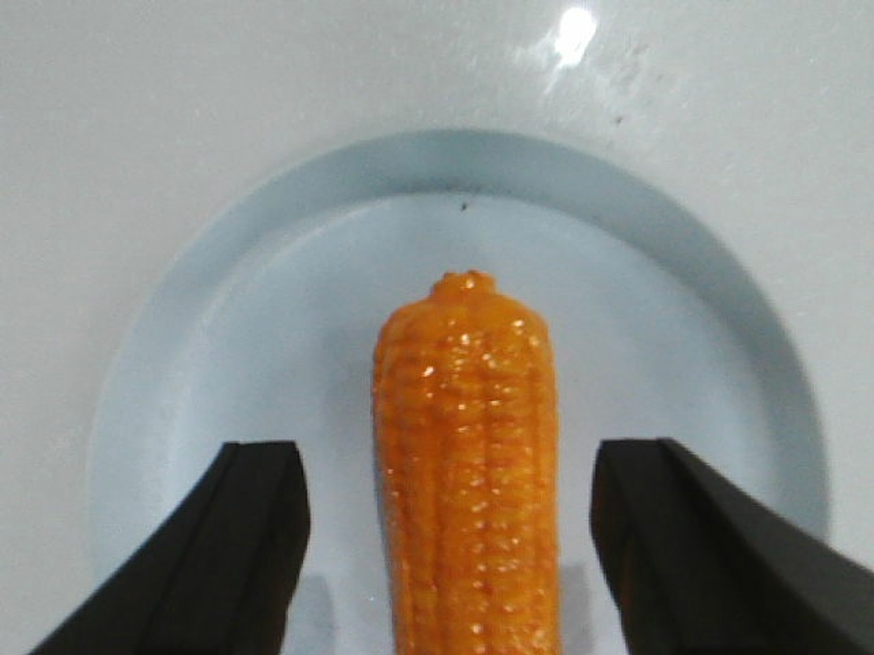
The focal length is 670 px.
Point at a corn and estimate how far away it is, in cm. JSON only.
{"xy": [464, 411], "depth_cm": 15.0}
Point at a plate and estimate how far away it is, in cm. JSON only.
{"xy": [204, 355], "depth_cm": 19.4}
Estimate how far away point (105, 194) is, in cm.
20.1
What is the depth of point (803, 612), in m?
0.069
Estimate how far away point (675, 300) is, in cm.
18.5
